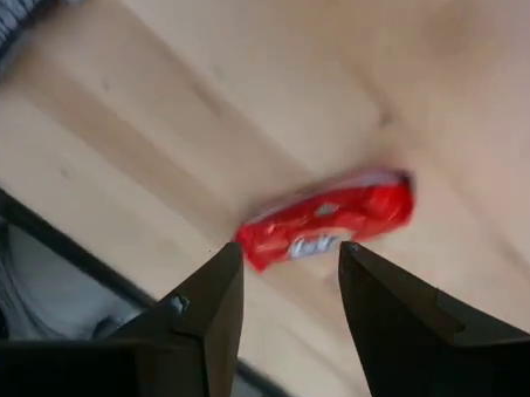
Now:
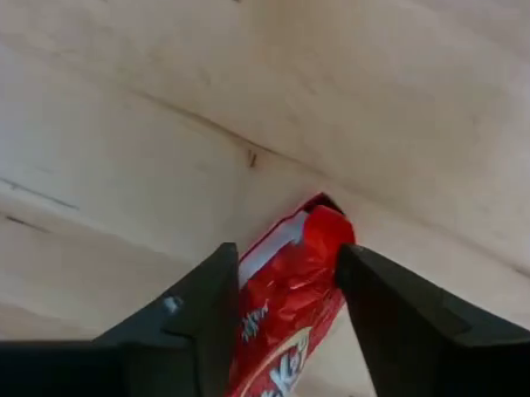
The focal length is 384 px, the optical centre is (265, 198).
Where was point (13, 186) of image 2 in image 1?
[218, 78]
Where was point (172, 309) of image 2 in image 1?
on the gripper
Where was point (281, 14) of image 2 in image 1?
[450, 46]
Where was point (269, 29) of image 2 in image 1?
[439, 52]
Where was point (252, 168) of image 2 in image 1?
[380, 127]
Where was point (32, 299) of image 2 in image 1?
[181, 156]
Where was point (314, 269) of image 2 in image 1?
[394, 203]
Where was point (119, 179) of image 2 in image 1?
[293, 102]
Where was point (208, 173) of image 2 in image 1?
[352, 121]
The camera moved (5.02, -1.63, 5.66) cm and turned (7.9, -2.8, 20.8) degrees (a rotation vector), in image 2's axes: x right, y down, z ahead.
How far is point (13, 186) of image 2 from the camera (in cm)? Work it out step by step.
In image 1: (218, 78)
Lens distortion: small
Corrected for the turn = (218, 78) rotated by (-7.9, 2.8, -20.8) degrees = (209, 154)
Shift in x = 209 - 13 = 196 px
Pixels from centre = 209 - 265 = -56 px
Depth = (focal length · move right - pixels from centre · move ahead) / shift = (384 · 5.02 - (-56) · 5.66) / 196 = (1927.68 - (-316.96)) / 196 = 2244.64 / 196 = 11.5 cm
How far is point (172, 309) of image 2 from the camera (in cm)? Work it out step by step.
In image 1: it moves with the camera, so can't triangulate
Depth ≈ 6.7 cm
